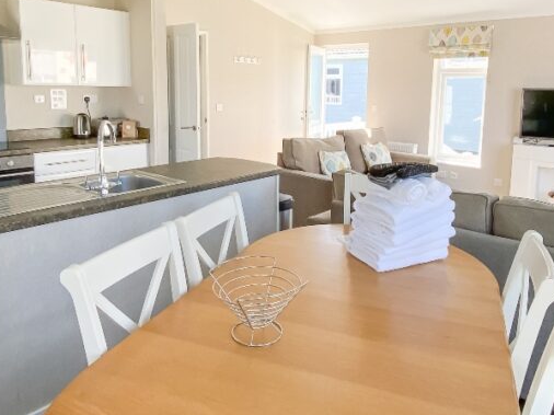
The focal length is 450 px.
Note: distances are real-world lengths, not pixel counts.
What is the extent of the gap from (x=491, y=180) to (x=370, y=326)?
4.96 metres

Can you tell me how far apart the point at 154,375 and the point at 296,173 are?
3.11m

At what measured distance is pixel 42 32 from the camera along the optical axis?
3.40 metres

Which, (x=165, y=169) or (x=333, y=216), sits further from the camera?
(x=333, y=216)

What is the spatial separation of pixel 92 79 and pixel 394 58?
3884 millimetres

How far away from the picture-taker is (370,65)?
20.0 ft

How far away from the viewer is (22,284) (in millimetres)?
1700

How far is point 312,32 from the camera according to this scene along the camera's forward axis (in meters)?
6.53

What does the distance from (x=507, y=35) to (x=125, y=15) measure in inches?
163

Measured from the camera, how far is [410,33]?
5.65 metres

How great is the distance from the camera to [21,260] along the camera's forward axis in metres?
1.68

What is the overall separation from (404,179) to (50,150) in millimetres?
2841

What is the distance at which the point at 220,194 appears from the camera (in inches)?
92.6

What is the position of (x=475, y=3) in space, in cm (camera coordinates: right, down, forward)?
(219, -225, 466)

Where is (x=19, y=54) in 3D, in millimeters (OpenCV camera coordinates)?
(-1991, -1204, 3433)

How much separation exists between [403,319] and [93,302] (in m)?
0.68

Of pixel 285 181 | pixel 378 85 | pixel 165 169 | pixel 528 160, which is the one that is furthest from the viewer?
pixel 378 85

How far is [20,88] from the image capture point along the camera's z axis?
12.0 ft

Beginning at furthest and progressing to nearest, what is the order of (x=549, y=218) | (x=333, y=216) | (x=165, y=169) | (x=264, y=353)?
(x=333, y=216) > (x=165, y=169) > (x=549, y=218) > (x=264, y=353)

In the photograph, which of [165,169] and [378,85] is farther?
[378,85]

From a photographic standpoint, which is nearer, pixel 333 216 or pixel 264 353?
pixel 264 353

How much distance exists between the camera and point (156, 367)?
900mm

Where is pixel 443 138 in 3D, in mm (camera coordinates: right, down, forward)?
(2167, -923, 5748)
